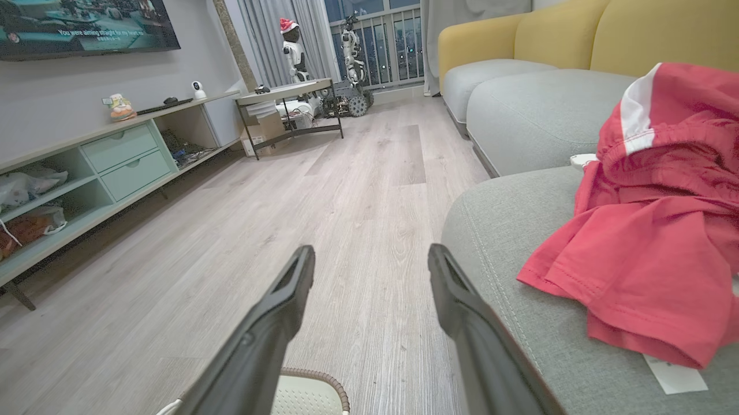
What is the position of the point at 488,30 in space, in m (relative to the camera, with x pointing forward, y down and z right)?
(2.389, -1.487, 0.997)

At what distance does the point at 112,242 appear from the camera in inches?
56.85

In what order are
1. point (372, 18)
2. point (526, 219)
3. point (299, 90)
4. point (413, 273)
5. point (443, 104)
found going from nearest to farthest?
point (526, 219), point (413, 273), point (299, 90), point (443, 104), point (372, 18)

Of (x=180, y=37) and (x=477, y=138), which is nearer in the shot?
(x=477, y=138)

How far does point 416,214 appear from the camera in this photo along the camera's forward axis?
44.44 inches

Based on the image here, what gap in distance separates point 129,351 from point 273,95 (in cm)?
177.4

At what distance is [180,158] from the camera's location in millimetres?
1873

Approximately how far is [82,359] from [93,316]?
0.21 m

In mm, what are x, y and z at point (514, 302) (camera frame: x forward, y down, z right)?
(288, 94, 145)

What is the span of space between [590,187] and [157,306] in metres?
1.17

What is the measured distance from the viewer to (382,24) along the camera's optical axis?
345.2cm

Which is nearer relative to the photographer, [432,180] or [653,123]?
[653,123]

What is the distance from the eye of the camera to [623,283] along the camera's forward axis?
0.719 feet

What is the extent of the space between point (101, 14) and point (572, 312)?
248.5cm

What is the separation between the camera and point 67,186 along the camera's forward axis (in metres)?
1.23

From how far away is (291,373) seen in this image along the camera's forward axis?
0.47 meters

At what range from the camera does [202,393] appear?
63 millimetres

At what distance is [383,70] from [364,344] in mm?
3639

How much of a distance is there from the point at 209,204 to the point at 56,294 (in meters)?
0.73

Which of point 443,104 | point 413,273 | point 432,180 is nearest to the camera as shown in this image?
point 413,273

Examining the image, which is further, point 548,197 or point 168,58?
point 168,58

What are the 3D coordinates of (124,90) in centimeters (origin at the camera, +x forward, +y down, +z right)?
(176.6, -74.3, -153.2)

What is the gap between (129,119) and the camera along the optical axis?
67.14 inches
